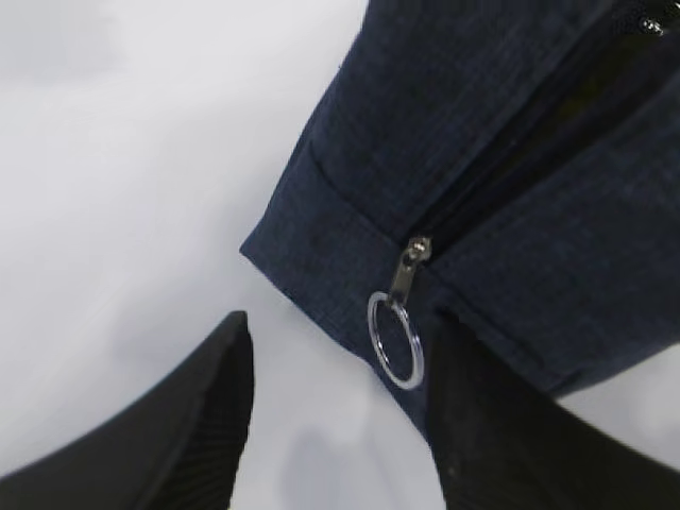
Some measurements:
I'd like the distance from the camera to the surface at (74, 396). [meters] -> The depth is 0.224 m.
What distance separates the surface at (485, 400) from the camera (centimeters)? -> Approximately 8.1 cm.
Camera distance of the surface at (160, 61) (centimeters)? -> Roughly 39.4 cm.
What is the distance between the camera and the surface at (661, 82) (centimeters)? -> I'd estimate 8.6 cm.
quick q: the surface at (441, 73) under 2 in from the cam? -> Nope.
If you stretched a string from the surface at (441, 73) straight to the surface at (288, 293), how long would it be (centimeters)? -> Roughly 11.6 cm.
